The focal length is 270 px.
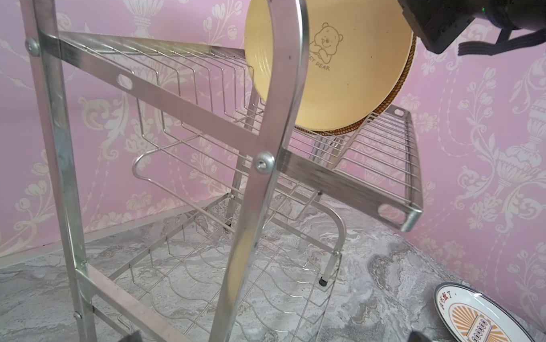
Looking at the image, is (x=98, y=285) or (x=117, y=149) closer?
(x=98, y=285)

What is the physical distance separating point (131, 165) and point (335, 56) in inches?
15.32

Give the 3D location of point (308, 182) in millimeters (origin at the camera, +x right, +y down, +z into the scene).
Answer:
(17, 6, 130)

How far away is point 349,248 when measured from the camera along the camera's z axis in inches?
25.29

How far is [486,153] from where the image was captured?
65.9 cm

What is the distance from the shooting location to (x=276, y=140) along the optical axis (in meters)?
0.122

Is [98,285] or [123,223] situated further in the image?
[123,223]

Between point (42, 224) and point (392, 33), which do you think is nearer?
point (392, 33)

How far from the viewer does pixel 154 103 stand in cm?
16.0

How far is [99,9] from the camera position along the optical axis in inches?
14.64

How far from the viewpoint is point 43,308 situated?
1.146ft

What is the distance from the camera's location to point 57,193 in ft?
0.692

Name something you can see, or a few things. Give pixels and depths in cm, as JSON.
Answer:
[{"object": "chrome dish rack", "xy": [263, 162], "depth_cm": 12.6}]

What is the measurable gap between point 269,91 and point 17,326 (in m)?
0.432

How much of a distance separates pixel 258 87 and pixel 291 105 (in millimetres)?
268

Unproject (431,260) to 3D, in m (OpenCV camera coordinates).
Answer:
(0.420, 0.222, 0.698)

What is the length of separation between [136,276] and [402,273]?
563 millimetres

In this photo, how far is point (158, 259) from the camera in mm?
467
